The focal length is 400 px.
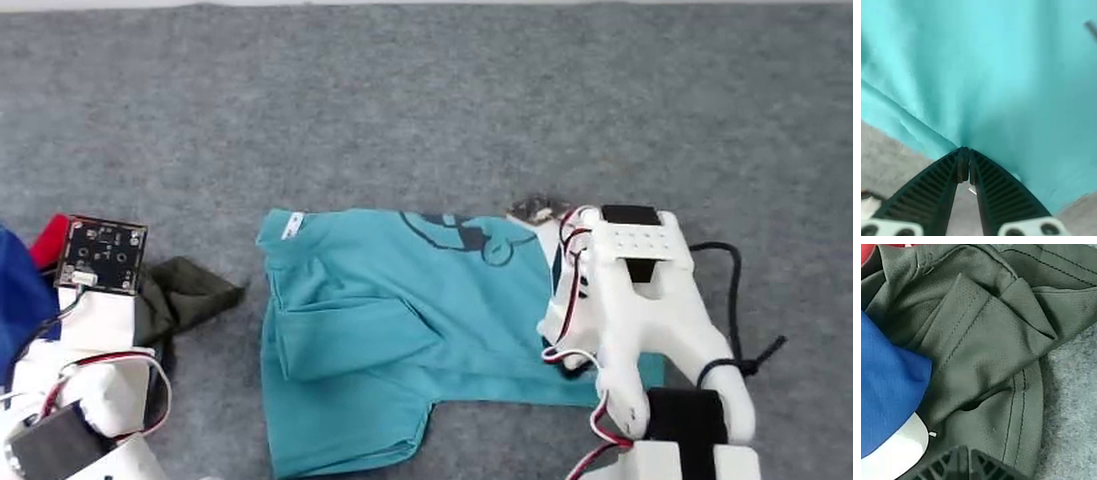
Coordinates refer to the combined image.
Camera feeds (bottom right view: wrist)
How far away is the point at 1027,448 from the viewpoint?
19.7 cm

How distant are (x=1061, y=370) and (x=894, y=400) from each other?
0.311 ft

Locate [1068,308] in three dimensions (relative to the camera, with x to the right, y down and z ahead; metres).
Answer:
(0.046, -0.027, 0.203)

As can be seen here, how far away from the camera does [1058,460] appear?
0.712ft

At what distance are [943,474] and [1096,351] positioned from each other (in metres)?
0.134

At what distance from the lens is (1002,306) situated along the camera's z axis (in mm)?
197

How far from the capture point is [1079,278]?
220mm

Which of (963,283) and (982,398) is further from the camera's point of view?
(982,398)

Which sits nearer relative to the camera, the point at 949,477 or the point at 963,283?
the point at 949,477

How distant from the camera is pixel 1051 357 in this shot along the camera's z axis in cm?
22.6

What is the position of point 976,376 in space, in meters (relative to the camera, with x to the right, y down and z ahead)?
(-0.001, 0.008, 0.207)

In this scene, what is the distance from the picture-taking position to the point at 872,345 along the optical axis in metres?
0.186

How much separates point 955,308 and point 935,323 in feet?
0.046

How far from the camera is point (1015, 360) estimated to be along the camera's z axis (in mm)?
202

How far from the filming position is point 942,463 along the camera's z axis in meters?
0.119

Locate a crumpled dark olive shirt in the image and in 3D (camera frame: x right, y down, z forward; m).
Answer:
[984,329], at (0.003, -0.016, 0.201)

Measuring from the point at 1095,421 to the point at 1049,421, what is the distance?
2.5cm

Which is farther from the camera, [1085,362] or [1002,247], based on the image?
[1002,247]
